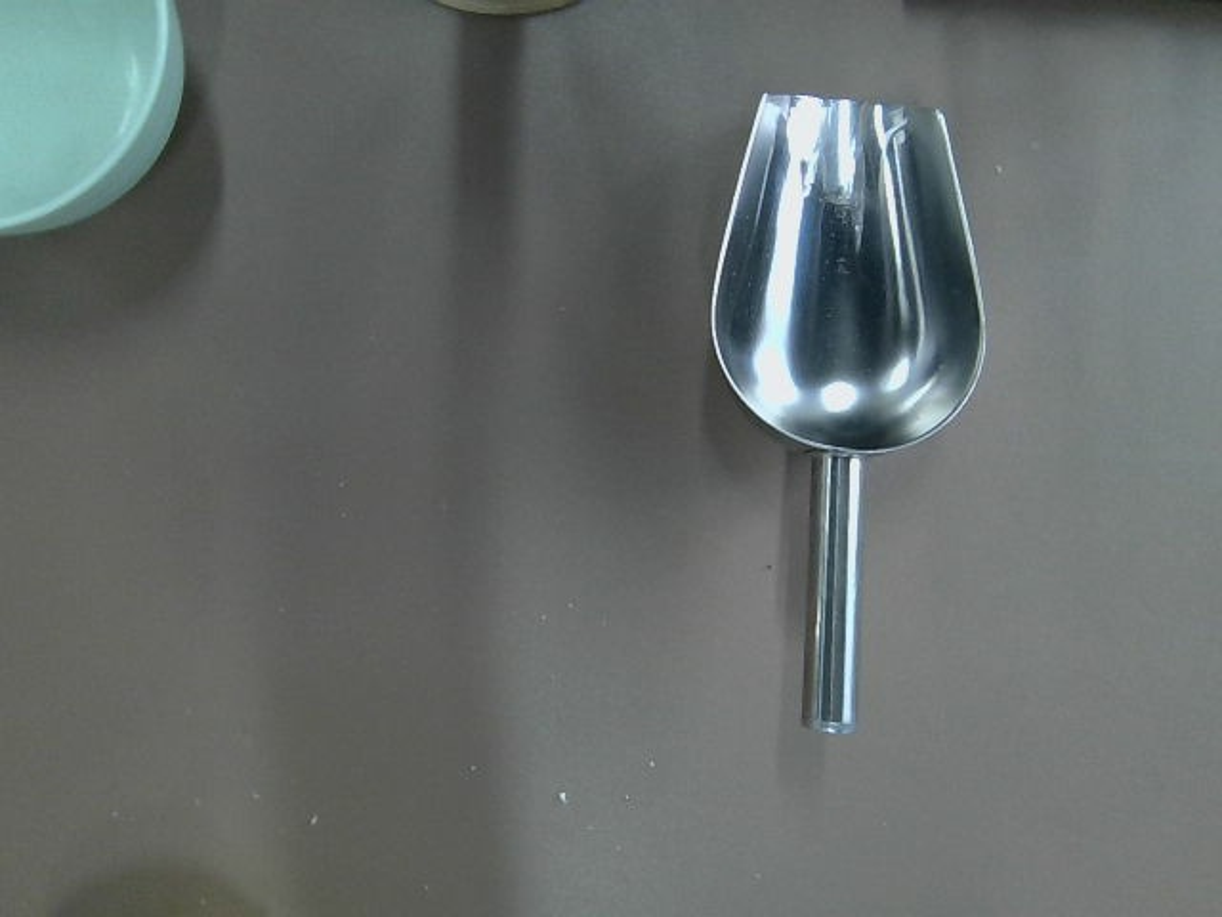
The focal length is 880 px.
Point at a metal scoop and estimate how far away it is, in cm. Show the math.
Location: (848, 335)
Opposite edges: (847, 100), (847, 730)
Apparent span = 730 − 100 = 630 px
True span ≈ 23.2 cm
Depth = focal length × true span ÷ apparent span = 880 × 23.2 ÷ 630 = 32.4 cm
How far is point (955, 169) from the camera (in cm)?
35.0
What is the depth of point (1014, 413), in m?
0.349
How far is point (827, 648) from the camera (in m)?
0.295
